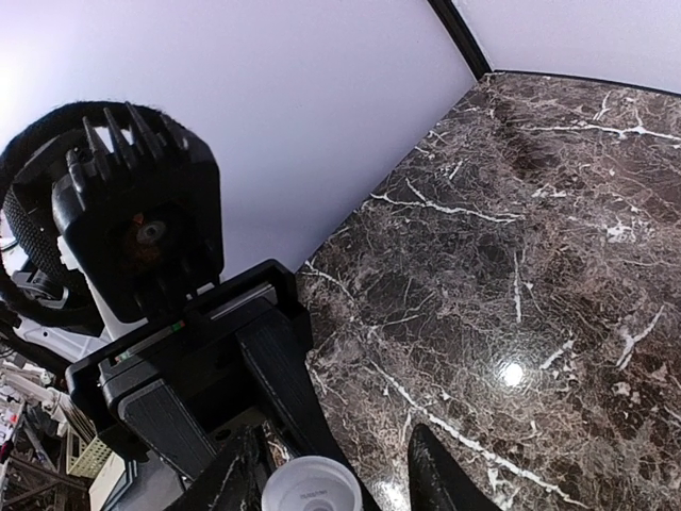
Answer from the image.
Prompt: Which sits in front relative to the camera, the point at <217, 325> or the point at <448, 484>?
Response: the point at <448, 484>

Prompt: Which is at less depth: the point at <409, 167> or the point at <341, 380>?
Response: The point at <341, 380> sits closer.

Prompt: The point at <477, 432> or the point at <500, 333>: which one is nearer the camera?
Response: the point at <477, 432>

Prompt: How far apart are the point at <409, 167> and the point at <477, 432> in real space, point to point in mm?
Response: That's roughly 438 mm.

Prompt: What's the spatial distance between the point at <217, 325> and the point at <469, 339> in mm?
Response: Looks like 292 mm.

